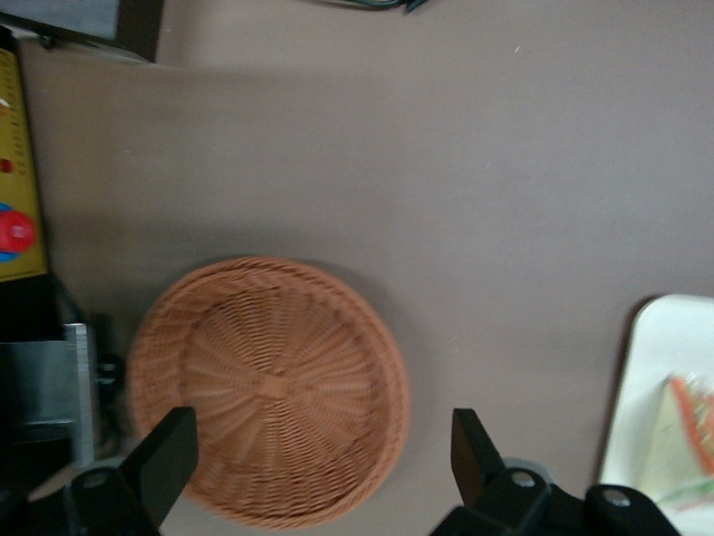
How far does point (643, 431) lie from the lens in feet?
1.514

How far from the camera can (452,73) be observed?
42.5 centimetres

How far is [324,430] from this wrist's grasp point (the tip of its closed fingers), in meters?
0.342

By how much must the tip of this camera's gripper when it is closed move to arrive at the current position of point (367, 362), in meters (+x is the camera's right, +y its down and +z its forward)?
(0.020, 0.042, 0.298)

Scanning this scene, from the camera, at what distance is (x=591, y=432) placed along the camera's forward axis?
0.470m

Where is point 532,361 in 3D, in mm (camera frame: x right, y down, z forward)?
(185, 94, 463)

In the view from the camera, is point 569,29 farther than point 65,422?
No

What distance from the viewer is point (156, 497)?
0.390 feet

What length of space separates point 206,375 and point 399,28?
16.45 inches

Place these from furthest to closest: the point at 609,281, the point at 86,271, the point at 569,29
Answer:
the point at 86,271 → the point at 609,281 → the point at 569,29

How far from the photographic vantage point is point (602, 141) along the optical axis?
422mm

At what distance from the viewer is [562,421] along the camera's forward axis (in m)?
0.471

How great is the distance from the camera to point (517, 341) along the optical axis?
462 mm

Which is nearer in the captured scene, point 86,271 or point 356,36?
point 356,36

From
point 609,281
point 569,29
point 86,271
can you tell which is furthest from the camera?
point 86,271

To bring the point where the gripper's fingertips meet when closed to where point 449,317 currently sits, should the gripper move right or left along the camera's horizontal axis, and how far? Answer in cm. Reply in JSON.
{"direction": "right", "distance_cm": 10.7}

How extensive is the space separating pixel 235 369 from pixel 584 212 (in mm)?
403

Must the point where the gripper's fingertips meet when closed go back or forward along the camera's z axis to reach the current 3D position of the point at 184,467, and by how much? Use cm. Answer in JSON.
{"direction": "back", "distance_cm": 2.5}

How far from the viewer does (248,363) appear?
1.564ft

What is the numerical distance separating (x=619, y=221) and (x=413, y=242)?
0.208 metres

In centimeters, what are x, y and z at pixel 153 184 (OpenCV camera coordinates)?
(-22.5, -9.7, 47.0)

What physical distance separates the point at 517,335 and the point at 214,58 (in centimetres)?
42.9

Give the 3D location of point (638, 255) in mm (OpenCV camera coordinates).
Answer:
(283, -19, 436)

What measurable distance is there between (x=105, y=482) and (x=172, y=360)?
1.315ft

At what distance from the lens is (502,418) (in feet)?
1.565

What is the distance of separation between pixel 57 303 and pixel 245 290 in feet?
0.753
